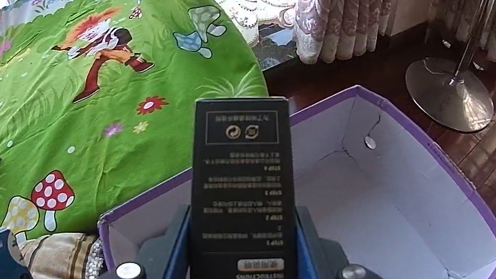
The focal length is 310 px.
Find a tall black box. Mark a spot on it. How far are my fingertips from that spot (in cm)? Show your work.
Where the fingertips would meet: pixel (245, 217), depth ≈ 12.9 cm
Tall black box: pixel (242, 201), depth ≈ 10.7 cm
Ahead = object depth − fingertip depth = 10.7 − 12.9 = -2.2 cm
Right of the fingertips ≈ -0.1 cm
Down from the fingertips ≈ -1.2 cm
Straight-line distance = √(ahead² + right² + down²) = √((-2.2)² + (-0.1)² + (-1.2)²) = 2.5 cm
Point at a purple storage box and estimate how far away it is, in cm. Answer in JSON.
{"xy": [429, 201], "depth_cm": 28.2}
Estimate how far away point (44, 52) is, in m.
0.468
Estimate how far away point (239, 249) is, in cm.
10.1
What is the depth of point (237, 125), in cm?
11.7
